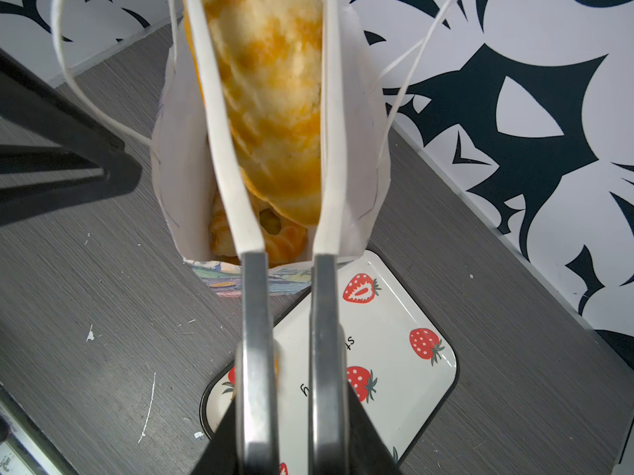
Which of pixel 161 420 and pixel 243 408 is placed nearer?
pixel 243 408

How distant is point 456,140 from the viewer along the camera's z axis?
540 millimetres

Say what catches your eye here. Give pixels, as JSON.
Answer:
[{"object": "bag", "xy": [180, 165]}]

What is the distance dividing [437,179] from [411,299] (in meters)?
0.244

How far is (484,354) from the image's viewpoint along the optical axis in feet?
1.639

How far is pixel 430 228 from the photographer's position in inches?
20.85

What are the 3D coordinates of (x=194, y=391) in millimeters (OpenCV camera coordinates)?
(-170, 200, 354)

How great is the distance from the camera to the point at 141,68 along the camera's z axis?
0.439 metres

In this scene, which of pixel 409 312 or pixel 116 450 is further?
pixel 409 312

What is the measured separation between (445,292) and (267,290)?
1.663ft

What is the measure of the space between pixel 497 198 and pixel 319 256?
60.7 cm

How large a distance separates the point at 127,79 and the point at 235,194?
51.8 centimetres

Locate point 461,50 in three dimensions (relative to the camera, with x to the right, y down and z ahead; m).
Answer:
(0.226, -0.279, 0.448)

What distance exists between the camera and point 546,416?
0.507 m

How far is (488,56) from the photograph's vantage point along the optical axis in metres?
0.431

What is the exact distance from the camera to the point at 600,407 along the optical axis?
546mm

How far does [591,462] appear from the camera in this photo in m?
0.512
